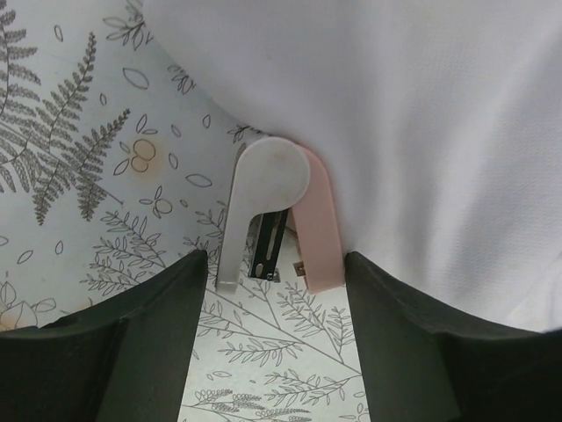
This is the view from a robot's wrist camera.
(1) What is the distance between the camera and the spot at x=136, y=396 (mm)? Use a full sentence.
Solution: By my estimate, the spot at x=136, y=396 is 79 millimeters from the camera.
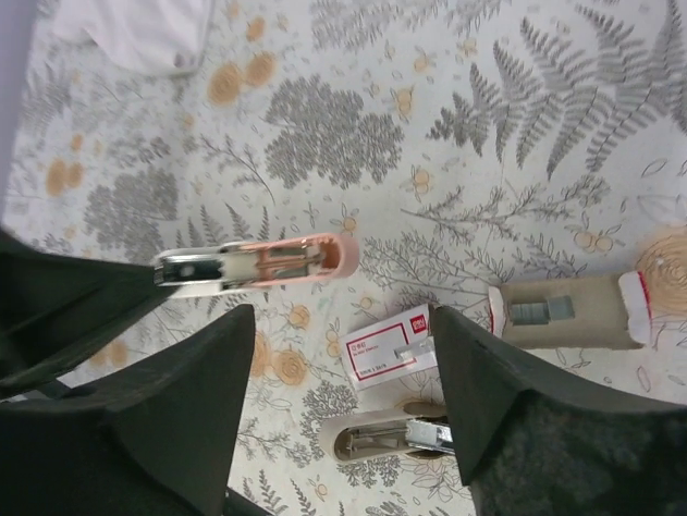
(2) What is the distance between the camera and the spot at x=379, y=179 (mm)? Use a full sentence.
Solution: By my estimate, the spot at x=379, y=179 is 301 millimeters from the camera.
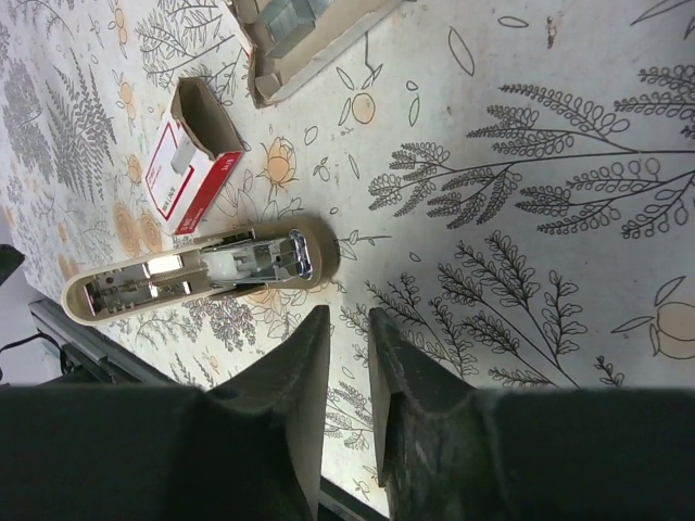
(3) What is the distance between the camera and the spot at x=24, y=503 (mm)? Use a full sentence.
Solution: By my estimate, the spot at x=24, y=503 is 29 millimeters from the camera.
